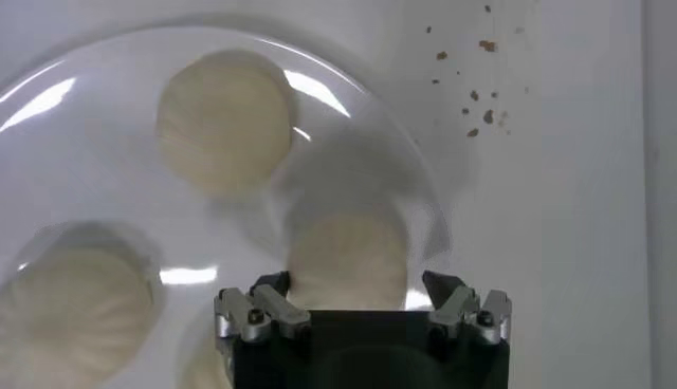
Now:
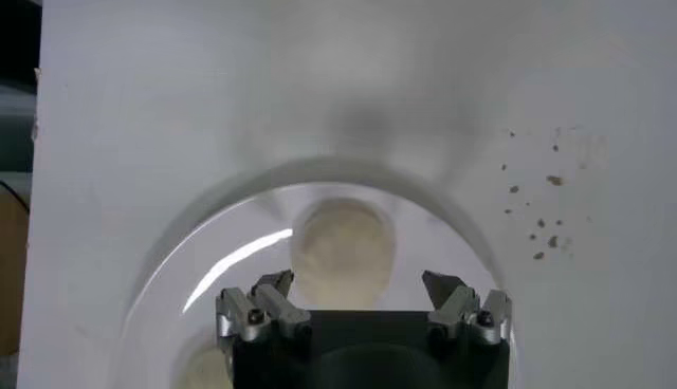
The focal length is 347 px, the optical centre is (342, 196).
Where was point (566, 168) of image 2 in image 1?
[500, 32]
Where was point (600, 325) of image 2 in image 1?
[542, 210]
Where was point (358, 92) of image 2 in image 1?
out of view
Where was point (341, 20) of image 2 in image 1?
out of view
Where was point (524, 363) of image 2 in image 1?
[460, 255]
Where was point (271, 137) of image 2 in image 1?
out of view
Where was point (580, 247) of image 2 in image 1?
[518, 123]
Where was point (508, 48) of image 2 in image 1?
out of view
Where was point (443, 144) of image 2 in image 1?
[357, 1]
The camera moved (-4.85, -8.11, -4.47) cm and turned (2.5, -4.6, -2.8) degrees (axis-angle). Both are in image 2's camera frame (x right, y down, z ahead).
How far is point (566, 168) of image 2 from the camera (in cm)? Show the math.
In image 1: (500, 32)
Lens distortion: small
With the camera's turn undone = (500, 32) rotated by (-2.5, 4.6, 2.8) degrees = (539, 52)
Disparity in y = 52 − 168 = -116 px
Pixels from centre = 52 − 196 = -144 px
Depth = (focal length × move down − pixels from centre × move ahead) / disparity = (347 × (-8.11) − (-144) × (-4.47)) / (-116) = (-2814.17 − 643.68) / (-116) = -3457.85 / (-116) = 29.8 cm
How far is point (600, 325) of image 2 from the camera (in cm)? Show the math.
In image 1: (542, 210)
Lens distortion: small
With the camera's turn undone = (542, 210) rotated by (-2.5, 4.6, 2.8) degrees = (580, 237)
Disparity in y = 237 − 325 = -88 px
Pixels from centre = 237 − 196 = 41 px
Depth = (focal length × move down − pixels from centre × move ahead) / disparity = (347 × (-8.11) − 41 × (-4.47)) / (-88) = (-2814.17 − (-183.27)) / (-88) = -2630.9 / (-88) = 29.9 cm
